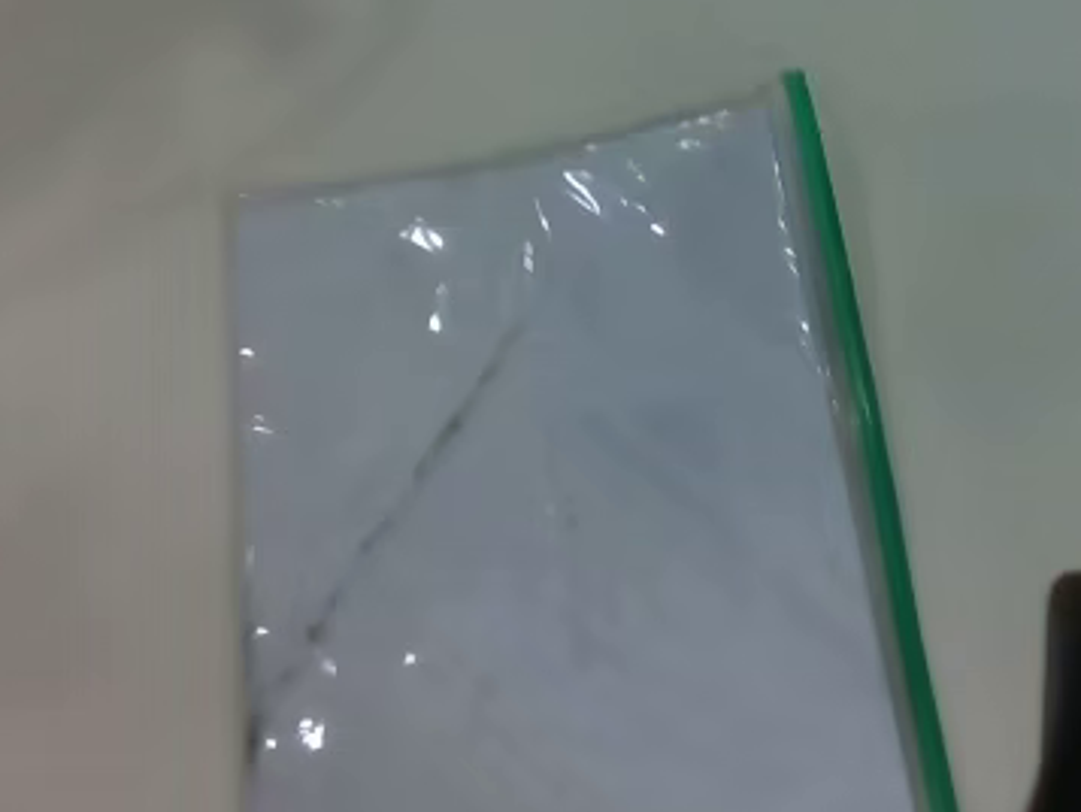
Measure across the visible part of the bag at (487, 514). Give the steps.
Actual span ≈ 22.5 cm
Endpoints: (241, 522), (867, 502)
Apparent span = √((867 − 241)² + (522 − 502)²) = 626 px
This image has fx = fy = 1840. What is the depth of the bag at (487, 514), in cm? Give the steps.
Distance = focal length × actual span ÷ apparent span = 1840 × 22.5 ÷ 626 = 66.1 cm
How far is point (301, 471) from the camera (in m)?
0.672
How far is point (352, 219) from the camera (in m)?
0.724
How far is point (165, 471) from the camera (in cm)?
67.1
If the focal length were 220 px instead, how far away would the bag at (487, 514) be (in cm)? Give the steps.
Distance = focal length × actual span ÷ apparent span = 220 × 22.5 ÷ 626 = 7.9 cm
